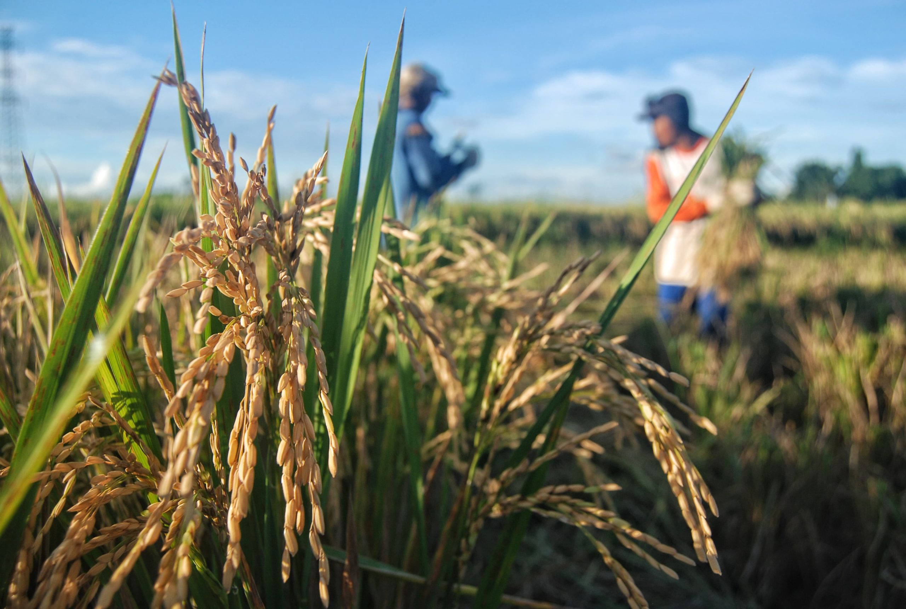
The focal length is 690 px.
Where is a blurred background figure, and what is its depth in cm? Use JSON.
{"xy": [691, 212], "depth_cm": 355.5}
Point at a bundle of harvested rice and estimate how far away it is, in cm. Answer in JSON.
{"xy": [734, 223], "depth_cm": 341.2}
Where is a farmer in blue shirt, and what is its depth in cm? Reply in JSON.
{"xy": [419, 149], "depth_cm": 325.6}
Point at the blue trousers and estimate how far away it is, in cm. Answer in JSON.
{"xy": [702, 307], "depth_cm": 360.4}
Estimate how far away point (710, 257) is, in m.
3.43
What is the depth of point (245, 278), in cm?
104.5
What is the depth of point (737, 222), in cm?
341.8
